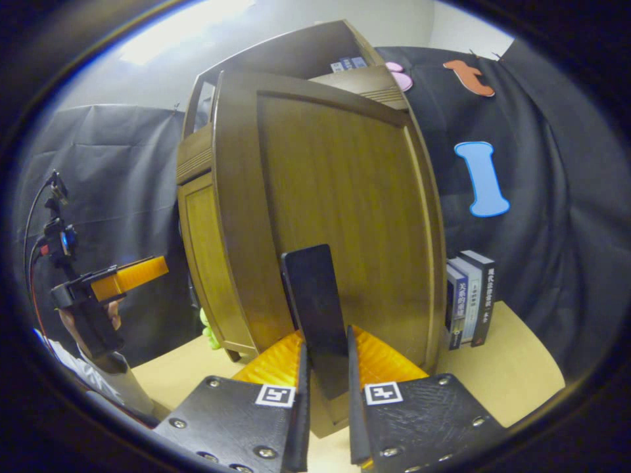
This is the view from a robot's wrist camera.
point (333, 357) camera depth (inches): 4.8
lens-to-point (471, 280) distance (inches): 14.8
relative depth point (192, 152) wrt point (426, 380) (inches): 14.9
point (319, 102) distance from lens (inches): 7.4
line length point (471, 280) to point (355, 83) (inches): 21.0
